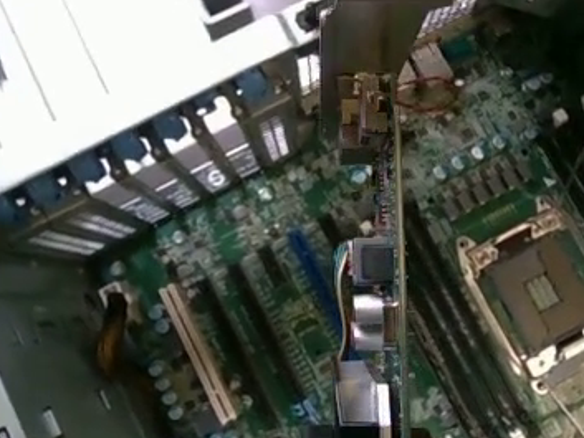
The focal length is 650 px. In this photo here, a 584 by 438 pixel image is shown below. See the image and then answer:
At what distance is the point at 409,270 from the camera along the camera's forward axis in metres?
0.391

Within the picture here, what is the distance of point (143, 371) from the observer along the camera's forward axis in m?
0.391

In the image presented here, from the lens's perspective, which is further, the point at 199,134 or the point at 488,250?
the point at 488,250

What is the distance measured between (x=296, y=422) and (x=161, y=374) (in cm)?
8.5

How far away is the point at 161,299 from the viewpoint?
39.9cm

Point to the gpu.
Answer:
(371, 291)

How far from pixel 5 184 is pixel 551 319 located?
30.3cm

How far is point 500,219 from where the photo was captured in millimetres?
393

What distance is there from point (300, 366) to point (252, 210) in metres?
0.098

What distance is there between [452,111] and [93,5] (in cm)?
25.4

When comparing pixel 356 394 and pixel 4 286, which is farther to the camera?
pixel 4 286

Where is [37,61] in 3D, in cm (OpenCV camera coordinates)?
(-17.4, -10.8, 44.6)

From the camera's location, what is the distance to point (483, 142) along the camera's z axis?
0.400 m

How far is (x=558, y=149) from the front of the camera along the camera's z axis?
394 mm

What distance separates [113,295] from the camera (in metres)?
0.355

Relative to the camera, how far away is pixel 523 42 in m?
0.407

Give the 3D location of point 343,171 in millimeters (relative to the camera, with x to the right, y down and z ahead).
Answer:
(32, -30, 403)

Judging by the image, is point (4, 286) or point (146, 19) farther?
point (146, 19)
